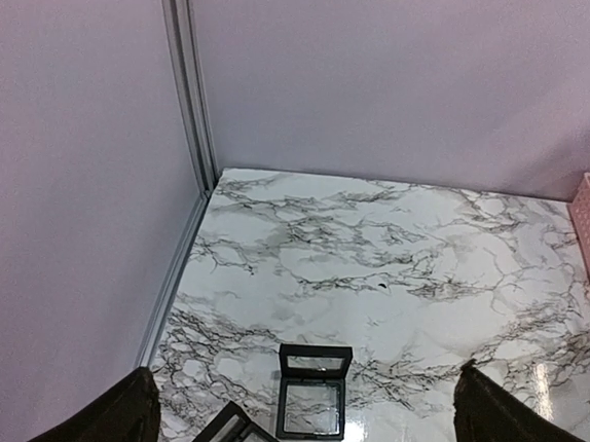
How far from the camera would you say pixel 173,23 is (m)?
Somewhere near 0.398 metres.
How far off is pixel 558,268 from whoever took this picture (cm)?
It's roughly 44.6 centimetres from the lens.
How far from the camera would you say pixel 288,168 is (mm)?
I'd estimate 593 millimetres.
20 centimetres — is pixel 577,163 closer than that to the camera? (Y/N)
N.
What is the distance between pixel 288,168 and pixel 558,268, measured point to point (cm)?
The distance is about 48.5 centimetres.
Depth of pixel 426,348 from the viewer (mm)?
Around 381 millimetres.
